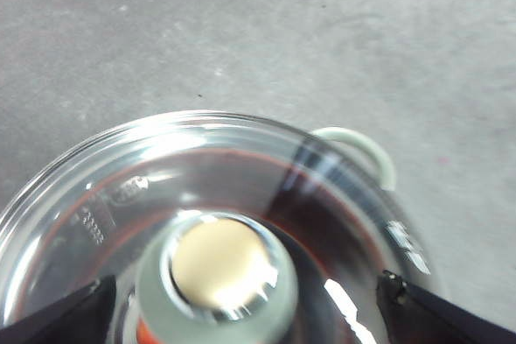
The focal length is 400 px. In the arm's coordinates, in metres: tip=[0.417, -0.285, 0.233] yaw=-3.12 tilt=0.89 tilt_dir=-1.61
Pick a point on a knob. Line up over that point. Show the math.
Knob: pixel (220, 267)
Spot straight below the gripper: (243, 309)
Error right in the picture ~ -0.010 m
Error up in the picture ~ 0.016 m
Picture right, in the arm's axes = (cos(yaw), sin(yaw)) = (cos(-3.12), sin(-3.12)) = (-1.000, -0.022)
Picture up, in the arm's axes = (-sin(yaw), cos(yaw)) = (0.022, -1.000)
Move = error right * picture right + error up * picture up = -0.010 * (-1.000, -0.022) + 0.016 * (0.022, -1.000) = (0.010, -0.016) m
New position = tip + move = (0.417, -0.285) + (0.010, -0.016) = (0.427, -0.301) m
Length of the move = sqrt(0.010**2 + (-0.016)**2) = 0.019 m
Lined up before the move (within 0.02 m)? 0.019 < 0.02, so yes
